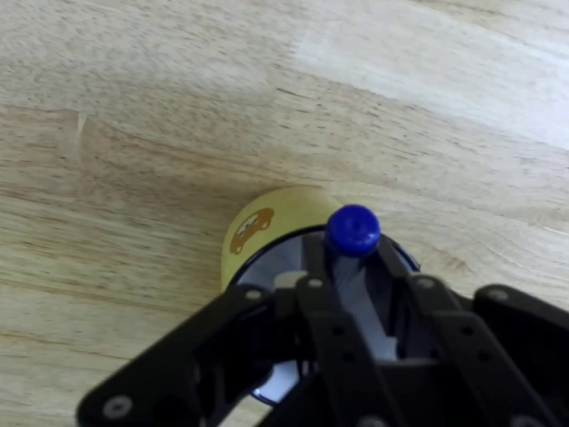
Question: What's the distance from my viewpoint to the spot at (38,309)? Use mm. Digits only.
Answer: 258

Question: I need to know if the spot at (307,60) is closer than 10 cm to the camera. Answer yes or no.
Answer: no

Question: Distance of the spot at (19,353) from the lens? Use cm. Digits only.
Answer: 26.5

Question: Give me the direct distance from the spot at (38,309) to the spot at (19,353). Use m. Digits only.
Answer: 0.034

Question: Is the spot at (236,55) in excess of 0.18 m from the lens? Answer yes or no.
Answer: yes

